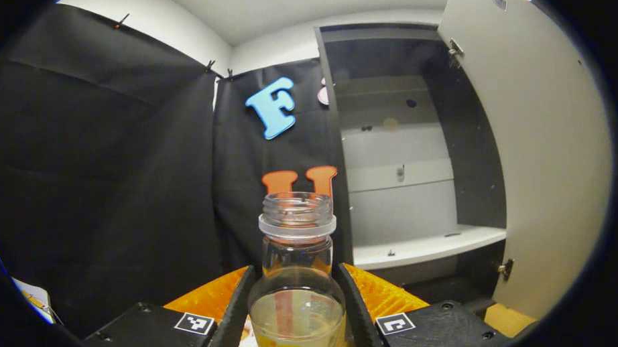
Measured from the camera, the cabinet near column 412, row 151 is 58 cm away.
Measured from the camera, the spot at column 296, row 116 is 95 cm away.
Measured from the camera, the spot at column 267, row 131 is 96 cm away.
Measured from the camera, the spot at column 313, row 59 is 104 cm away.
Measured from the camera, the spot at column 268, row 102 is 99 cm away.
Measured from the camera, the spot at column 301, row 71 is 102 cm away.
